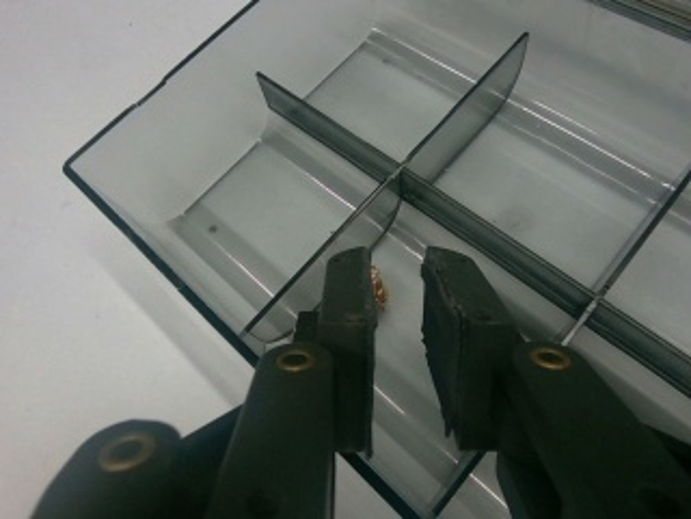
**Question:** Estimate, in the real 3D scene, the distance from the surface at (422, 249) to the surface at (443, 111). Tell me briefly.
**Answer:** My estimate is 5.3 centimetres.

**Question:** Report the depth value at the surface at (70, 117). Tell me briefly.
**Answer:** The depth is 19.0 centimetres.

**Question:** For this image, determine the depth of the surface at (443, 111). Tell me briefly.
**Answer:** Somewhere near 15.9 centimetres.

**Question:** What distance is the surface at (422, 249) from the camera at? Tell me briefly.
**Answer:** Its depth is about 14.0 centimetres.

**Question:** Tell me how far it is between the surface at (469, 165) and the surface at (70, 117). Tell me briefly.
**Answer:** It's about 15.8 centimetres.

**Question:** Taking depth into account, what's the distance between the surface at (29, 334) and the surface at (50, 141)? Tell me briefly.
**Answer:** Approximately 7.9 centimetres.

**Question:** Need depth of the surface at (50, 141) from the camera. Tell me briefly.
**Answer:** It's roughly 18.7 centimetres from the lens.

**Question:** What distance is the surface at (469, 165) from the camera at? Tell me briefly.
**Answer:** Approximately 14.9 centimetres.

